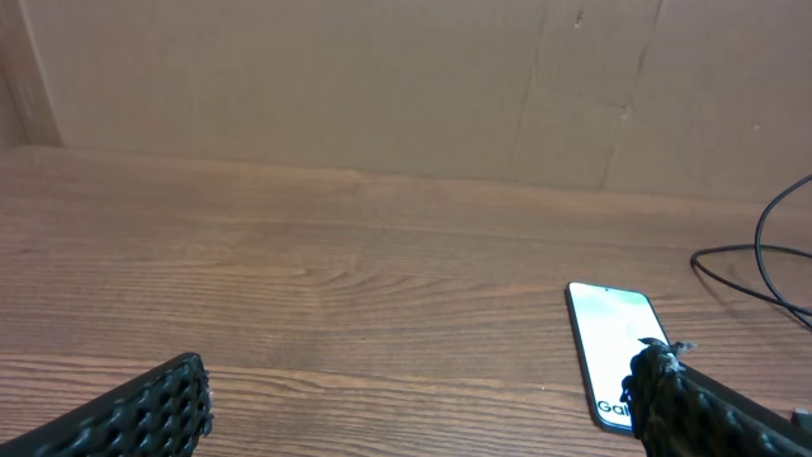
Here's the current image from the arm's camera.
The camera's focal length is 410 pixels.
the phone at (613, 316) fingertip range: 329mm
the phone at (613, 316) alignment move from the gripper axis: right by 183mm; down by 158mm
